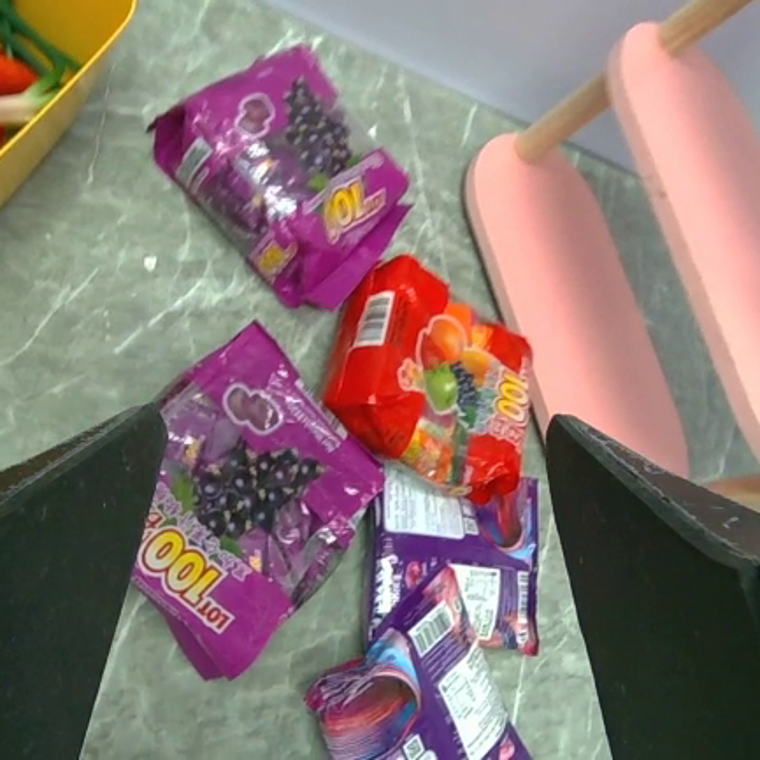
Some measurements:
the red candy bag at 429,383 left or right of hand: Right
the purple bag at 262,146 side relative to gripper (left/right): Left
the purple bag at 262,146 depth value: 45.5 centimeters
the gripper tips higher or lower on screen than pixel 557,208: Lower
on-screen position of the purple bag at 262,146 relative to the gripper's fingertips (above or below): Above
